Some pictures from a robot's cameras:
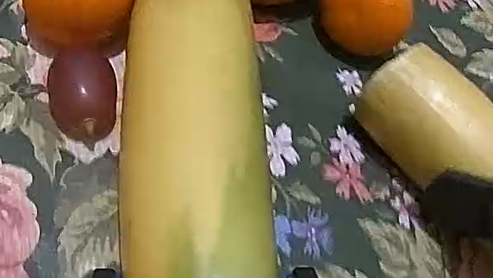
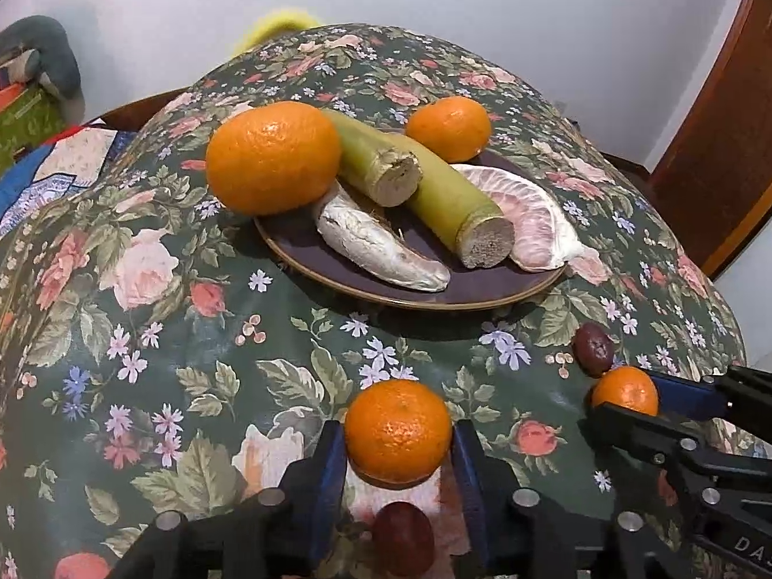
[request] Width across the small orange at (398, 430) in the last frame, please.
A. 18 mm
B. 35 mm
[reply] B
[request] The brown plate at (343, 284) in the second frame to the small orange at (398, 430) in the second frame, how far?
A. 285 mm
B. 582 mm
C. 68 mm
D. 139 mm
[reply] C
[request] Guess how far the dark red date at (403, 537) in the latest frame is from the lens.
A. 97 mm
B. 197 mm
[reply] A
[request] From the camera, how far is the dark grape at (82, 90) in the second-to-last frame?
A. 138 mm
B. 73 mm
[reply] A
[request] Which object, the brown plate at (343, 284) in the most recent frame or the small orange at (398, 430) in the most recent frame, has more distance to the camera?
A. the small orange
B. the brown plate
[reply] B
